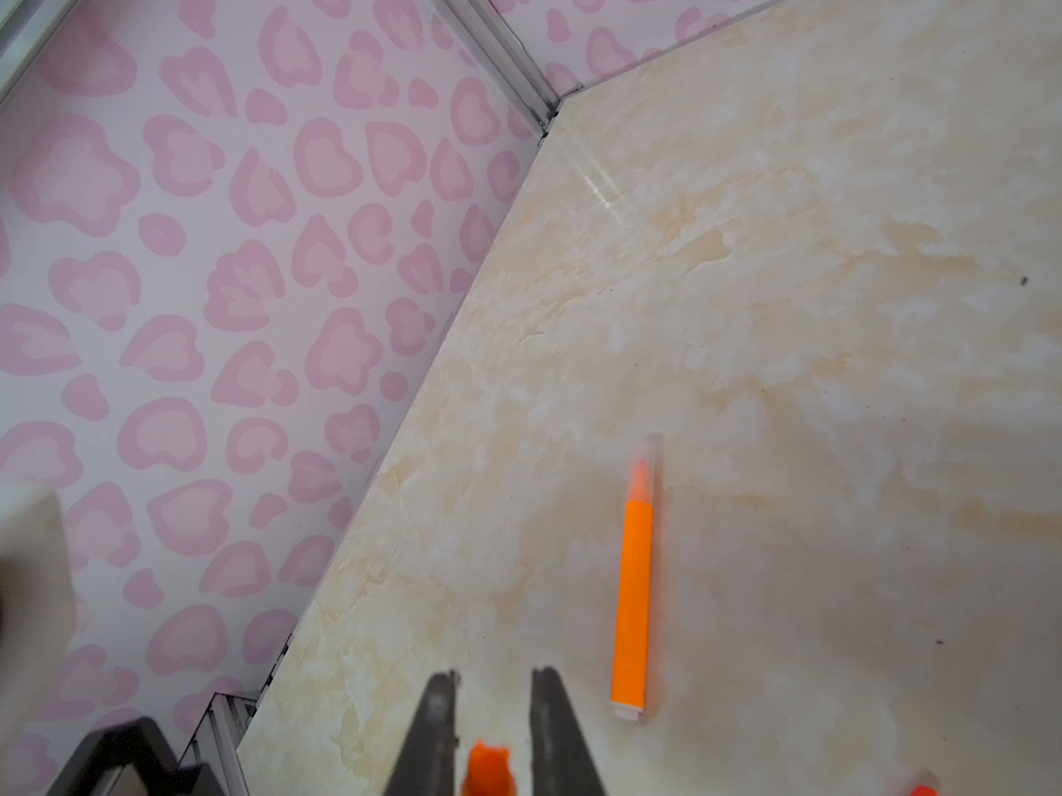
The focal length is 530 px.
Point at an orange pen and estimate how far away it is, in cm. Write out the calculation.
Location: (631, 621)
Opposite edges: (626, 718), (642, 442)
Apparent size = √((642 − 626)² + (718 − 442)²) = 276 px
True size ≈ 13.7 cm
Distance from the camera = focal length × true size / apparent size = 530 × 13.7 / 276 = 26.3 cm
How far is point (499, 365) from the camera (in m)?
0.46
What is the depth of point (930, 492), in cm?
21.1
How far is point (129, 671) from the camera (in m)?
0.51
